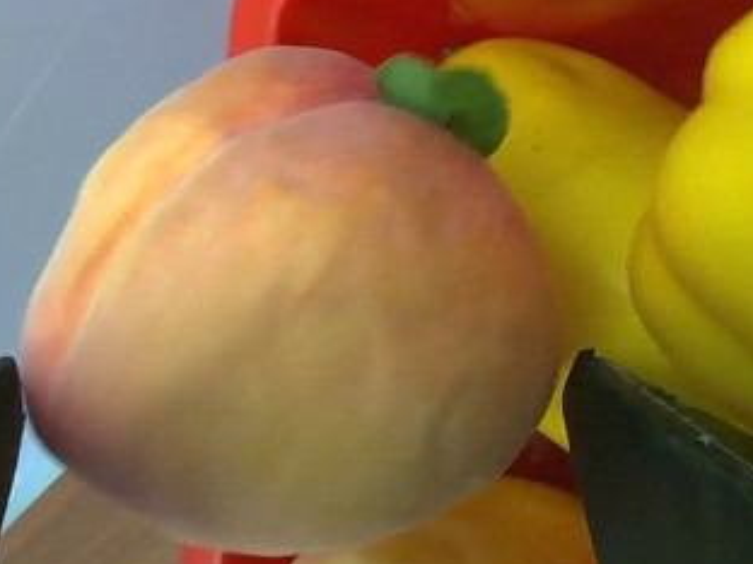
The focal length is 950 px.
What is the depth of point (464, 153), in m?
0.134
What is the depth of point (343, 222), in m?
0.118
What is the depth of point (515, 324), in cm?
12.6
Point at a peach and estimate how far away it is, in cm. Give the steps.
Position in the image: (293, 336)
Opposite edges: (143, 513), (448, 132)
Span in the image = √((448 − 143)² + (513 − 132)²) = 488 px
Actual span ≈ 6.5 cm
Distance = focal length × actual span ÷ span in the image = 950 × 6.5 ÷ 488 = 12.7 cm
